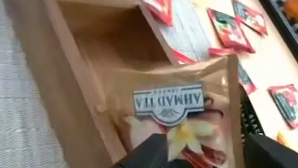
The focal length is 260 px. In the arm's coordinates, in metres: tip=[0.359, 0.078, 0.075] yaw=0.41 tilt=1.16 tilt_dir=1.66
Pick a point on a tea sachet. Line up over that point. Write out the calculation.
Tea sachet: pixel (180, 138)
Spot straight below the gripper: (197, 144)
Offset right in the picture ~ -0.006 m
Offset up in the picture ~ 0.005 m
Picture right, in the arm's axes = (cos(yaw), sin(yaw)) = (cos(0.41), sin(0.41)) = (0.917, 0.399)
Picture up, in the arm's axes = (-sin(yaw), cos(yaw)) = (-0.399, 0.917)
Move = offset right * picture right + offset up * picture up = -0.006 * (0.917, 0.399) + 0.005 * (-0.399, 0.917) = (-0.007, 0.002) m
Target = tip + move = (0.359, 0.078) + (-0.007, 0.002) = (0.352, 0.080) m
Length of the move = sqrt((-0.007)**2 + 0.002**2) = 0.007 m
Lined up before the move (within 0.02 m)? 0.007 < 0.02, so yes
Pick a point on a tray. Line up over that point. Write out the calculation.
Tray: pixel (74, 53)
Spot straight below the gripper: (197, 144)
Offset right in the picture ~ -0.057 m
Offset up in the picture ~ 0.047 m
Picture right, in the arm's axes = (cos(yaw), sin(yaw)) = (cos(0.41), sin(0.41)) = (0.917, 0.399)
Picture up, in the arm's axes = (-sin(yaw), cos(yaw)) = (-0.399, 0.917)
Move = offset right * picture right + offset up * picture up = -0.057 * (0.917, 0.399) + 0.047 * (-0.399, 0.917) = (-0.071, 0.020) m
Target = tip + move = (0.359, 0.078) + (-0.071, 0.020) = (0.288, 0.098) m
Length of the move = sqrt((-0.071)**2 + 0.020**2) = 0.074 m
Lined up before the move (within 0.02 m)? 0.074 >= 0.02, so no
